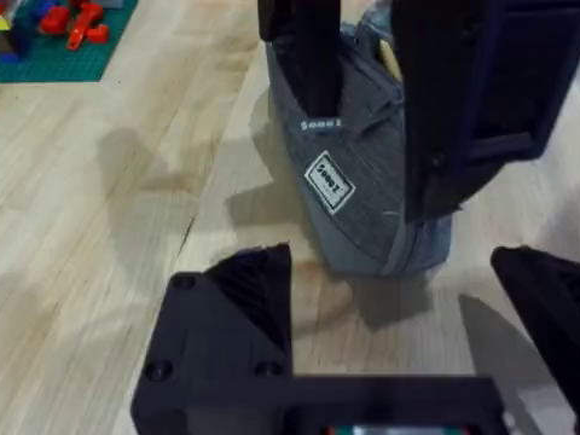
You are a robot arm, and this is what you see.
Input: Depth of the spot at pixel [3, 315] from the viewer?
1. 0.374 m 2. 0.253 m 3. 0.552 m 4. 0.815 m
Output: 2.
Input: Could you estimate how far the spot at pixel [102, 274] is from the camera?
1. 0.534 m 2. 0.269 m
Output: 2.
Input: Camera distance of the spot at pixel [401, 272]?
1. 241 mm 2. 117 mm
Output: 1.
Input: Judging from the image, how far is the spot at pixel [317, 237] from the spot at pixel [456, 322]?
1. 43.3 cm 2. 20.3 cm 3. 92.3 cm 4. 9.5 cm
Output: 4.
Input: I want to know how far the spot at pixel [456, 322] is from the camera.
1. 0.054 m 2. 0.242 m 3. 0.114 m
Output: 2.
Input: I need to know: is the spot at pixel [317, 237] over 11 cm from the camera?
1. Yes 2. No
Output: 1.
